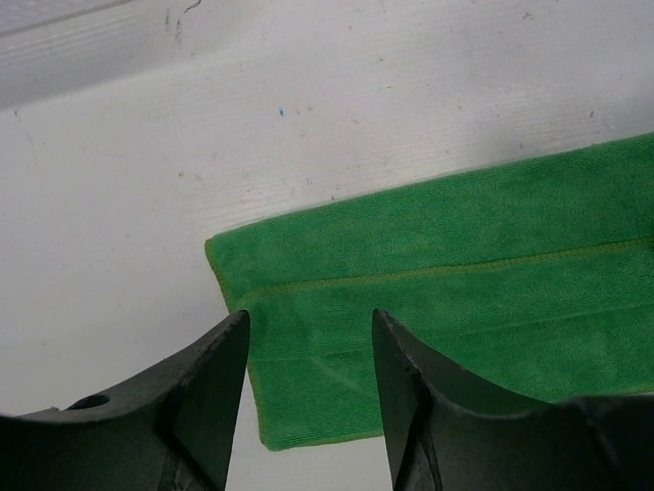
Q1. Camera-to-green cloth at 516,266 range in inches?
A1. 9.4in

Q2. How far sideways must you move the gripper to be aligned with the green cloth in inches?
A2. 4.7in to the right

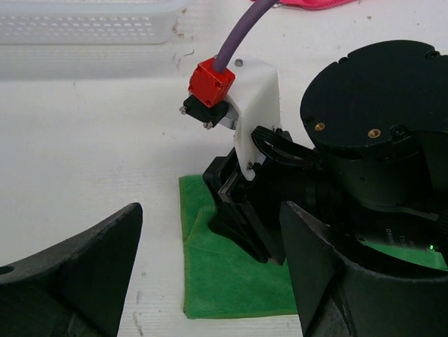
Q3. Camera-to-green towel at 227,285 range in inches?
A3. 12.1in

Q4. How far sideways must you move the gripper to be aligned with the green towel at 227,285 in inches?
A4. 0.3in to the right

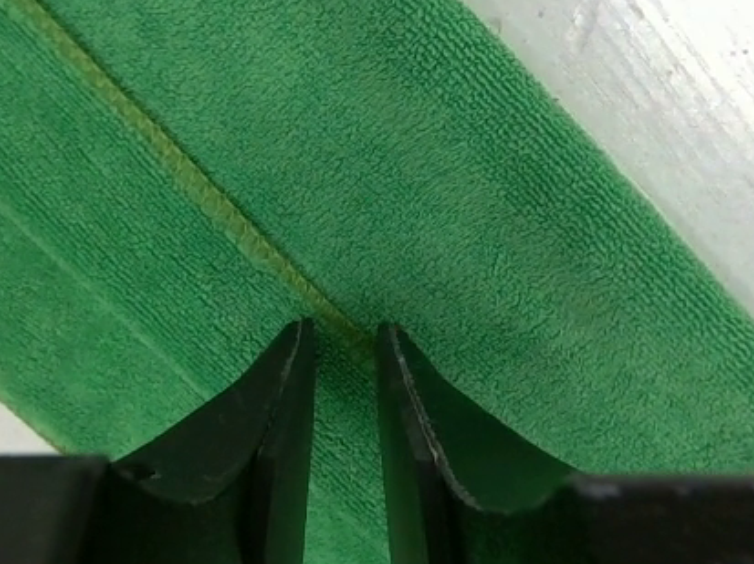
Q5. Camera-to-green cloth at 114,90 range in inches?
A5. 5.7in

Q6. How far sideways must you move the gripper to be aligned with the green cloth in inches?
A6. 1.8in to the left

